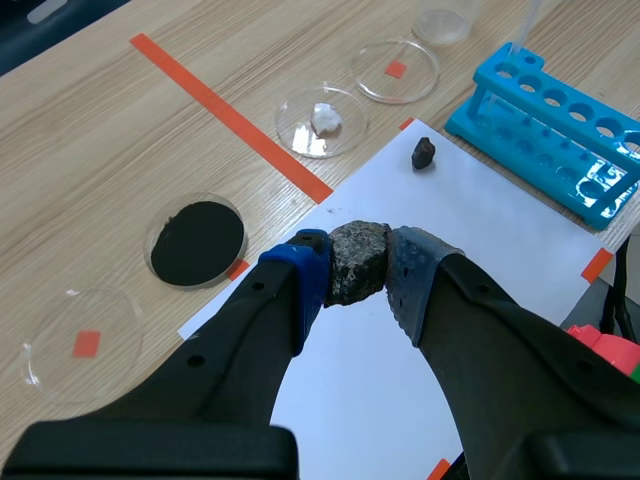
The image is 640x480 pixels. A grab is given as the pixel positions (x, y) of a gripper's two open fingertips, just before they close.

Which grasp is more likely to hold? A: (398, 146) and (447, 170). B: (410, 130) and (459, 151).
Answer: A

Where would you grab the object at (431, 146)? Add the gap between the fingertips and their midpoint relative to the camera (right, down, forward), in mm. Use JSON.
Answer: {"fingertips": [[404, 147], [440, 169]], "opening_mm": 39, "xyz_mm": [90, -81, 357]}

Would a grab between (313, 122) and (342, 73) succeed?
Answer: No

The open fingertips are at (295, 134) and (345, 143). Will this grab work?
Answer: No

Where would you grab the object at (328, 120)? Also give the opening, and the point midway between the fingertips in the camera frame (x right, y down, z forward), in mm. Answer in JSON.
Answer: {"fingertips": [[301, 123], [350, 120]], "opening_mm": 48, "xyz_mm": [2, -122, 383]}

